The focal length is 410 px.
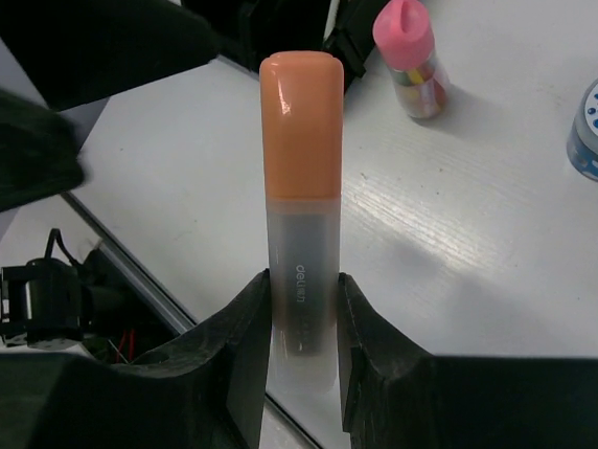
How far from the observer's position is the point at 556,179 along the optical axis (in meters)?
0.335

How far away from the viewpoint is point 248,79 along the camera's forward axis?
51.7cm

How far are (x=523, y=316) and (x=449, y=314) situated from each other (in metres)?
0.059

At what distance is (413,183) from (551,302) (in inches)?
6.21

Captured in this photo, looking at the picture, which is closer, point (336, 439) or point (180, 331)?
point (336, 439)

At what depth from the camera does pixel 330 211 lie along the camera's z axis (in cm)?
12.5

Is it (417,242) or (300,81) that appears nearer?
(300,81)

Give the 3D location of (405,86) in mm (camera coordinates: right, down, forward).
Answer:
(90, -117, 344)

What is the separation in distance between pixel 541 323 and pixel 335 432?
208 mm

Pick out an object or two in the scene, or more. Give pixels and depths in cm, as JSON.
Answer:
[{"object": "short marker", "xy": [302, 172], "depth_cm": 12.0}, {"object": "stubby tube", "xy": [408, 57], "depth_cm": 30.3}]

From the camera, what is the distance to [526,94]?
14.20 inches

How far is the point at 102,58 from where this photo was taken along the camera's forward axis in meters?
0.148

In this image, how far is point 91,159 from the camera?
62.8 centimetres

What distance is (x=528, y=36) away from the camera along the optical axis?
14.58 inches

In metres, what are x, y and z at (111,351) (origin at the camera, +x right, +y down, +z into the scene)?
(-0.229, 0.155, 0.508)

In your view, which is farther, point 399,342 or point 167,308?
point 167,308

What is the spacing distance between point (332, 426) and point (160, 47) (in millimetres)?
355

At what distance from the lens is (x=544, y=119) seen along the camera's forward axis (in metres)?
0.349
